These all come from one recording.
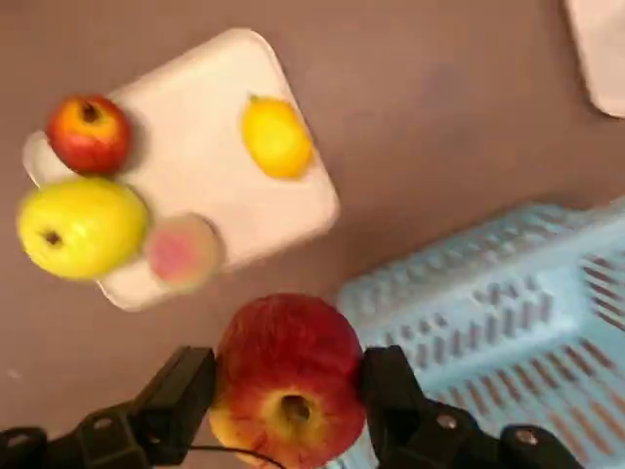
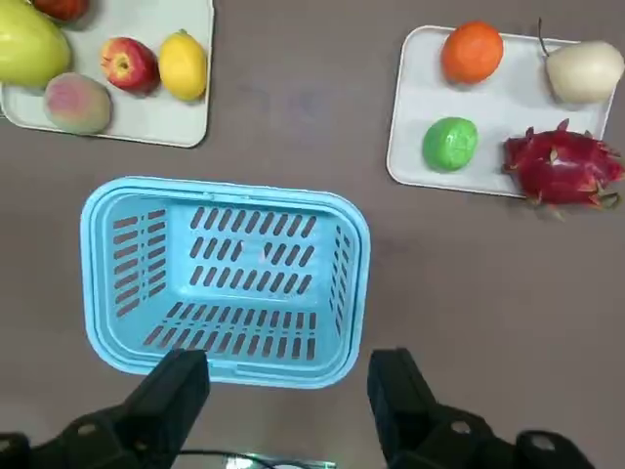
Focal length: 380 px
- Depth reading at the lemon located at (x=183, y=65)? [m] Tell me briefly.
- About 0.489 m from the camera.
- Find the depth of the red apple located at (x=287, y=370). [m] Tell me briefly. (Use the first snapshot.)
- I'd estimate 0.123 m.
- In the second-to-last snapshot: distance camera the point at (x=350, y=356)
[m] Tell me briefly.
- I'd say 0.132 m.
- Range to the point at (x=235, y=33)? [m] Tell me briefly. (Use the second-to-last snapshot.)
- Somewhere near 0.378 m.
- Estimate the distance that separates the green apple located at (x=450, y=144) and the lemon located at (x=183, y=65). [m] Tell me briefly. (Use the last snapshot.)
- ~0.364 m
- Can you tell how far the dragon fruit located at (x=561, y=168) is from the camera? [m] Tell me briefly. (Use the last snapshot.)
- I'd say 0.476 m.
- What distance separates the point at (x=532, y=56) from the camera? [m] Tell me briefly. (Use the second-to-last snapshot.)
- About 0.370 m from the camera.
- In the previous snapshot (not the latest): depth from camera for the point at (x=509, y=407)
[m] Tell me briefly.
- It's about 0.393 m away.
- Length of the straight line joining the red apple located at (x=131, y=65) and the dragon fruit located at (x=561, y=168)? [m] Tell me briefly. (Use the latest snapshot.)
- They're about 0.571 m apart.
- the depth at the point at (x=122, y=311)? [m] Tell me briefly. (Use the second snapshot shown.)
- 0.496 m.
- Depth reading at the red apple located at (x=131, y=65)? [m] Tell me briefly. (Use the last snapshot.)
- About 0.492 m from the camera.
